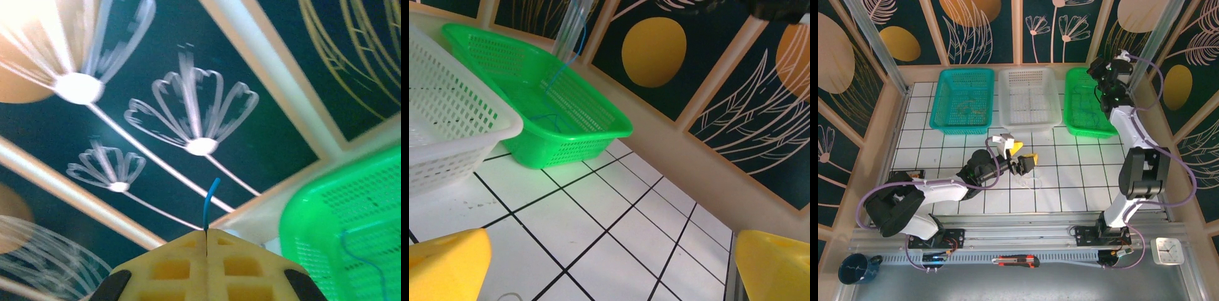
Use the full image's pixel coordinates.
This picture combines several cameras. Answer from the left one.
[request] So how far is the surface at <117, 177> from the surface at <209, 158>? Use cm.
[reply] I get 14.3 cm.
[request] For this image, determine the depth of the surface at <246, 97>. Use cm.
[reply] I'd say 30.7 cm.
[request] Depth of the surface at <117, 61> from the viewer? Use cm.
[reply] Roughly 28.0 cm from the viewpoint.
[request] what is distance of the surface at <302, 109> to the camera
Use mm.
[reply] Somewhere near 317 mm.
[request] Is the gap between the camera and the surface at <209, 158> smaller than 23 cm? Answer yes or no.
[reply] No.
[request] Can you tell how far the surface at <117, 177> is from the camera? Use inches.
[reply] 14.8 in or so.
